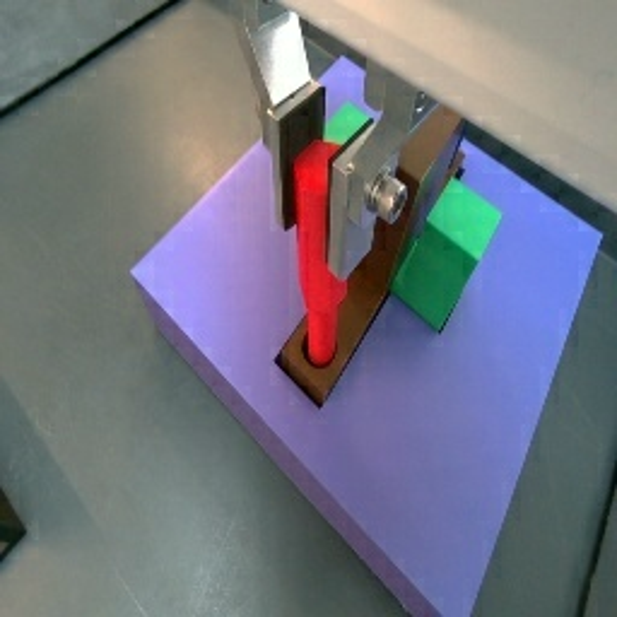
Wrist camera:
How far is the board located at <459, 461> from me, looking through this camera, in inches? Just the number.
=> 7.8
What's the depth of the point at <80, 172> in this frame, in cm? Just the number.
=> 33.0
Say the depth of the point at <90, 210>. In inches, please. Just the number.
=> 12.4
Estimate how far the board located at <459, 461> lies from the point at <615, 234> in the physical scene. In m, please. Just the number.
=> 0.245
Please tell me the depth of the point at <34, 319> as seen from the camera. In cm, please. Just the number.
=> 27.4
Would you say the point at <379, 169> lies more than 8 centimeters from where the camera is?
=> yes
